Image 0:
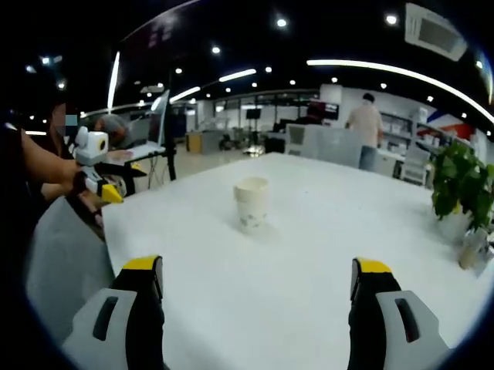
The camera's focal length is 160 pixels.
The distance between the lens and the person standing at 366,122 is 1.77 meters.
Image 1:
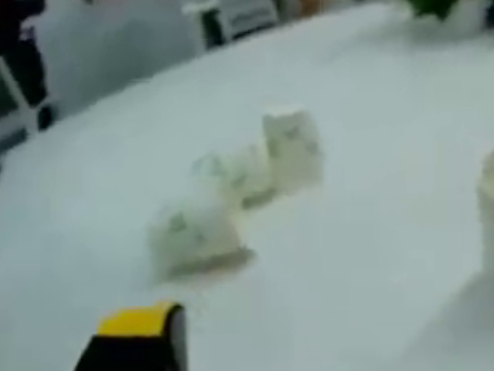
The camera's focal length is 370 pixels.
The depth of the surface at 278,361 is 0.25 meters.
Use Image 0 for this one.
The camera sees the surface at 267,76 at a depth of 4.62 meters.
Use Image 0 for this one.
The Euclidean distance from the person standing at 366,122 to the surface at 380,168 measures 0.85 meters.
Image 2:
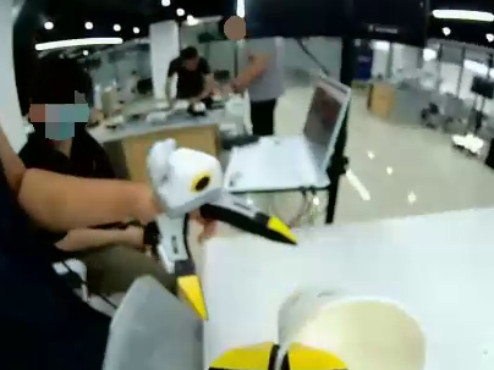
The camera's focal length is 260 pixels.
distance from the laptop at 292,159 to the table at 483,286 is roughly 0.68 meters
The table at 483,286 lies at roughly 0.44 meters from the camera.
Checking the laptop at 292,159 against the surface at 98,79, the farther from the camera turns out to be the surface at 98,79.
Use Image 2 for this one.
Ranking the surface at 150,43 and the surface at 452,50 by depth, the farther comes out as the surface at 150,43.
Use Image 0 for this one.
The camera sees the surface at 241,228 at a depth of 0.37 meters.
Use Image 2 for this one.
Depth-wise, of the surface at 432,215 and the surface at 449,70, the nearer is the surface at 432,215.
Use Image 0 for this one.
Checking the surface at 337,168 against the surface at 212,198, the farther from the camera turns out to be the surface at 337,168.
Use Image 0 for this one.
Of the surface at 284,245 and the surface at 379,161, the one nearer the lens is the surface at 284,245.
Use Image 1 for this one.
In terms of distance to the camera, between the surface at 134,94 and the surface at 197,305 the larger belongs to the surface at 134,94.
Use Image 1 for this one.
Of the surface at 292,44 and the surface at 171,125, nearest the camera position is the surface at 171,125.
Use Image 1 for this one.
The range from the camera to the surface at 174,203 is 0.33 meters.
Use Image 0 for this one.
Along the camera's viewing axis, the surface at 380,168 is 2.11 meters out.
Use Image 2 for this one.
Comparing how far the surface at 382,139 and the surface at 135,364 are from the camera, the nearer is the surface at 135,364.
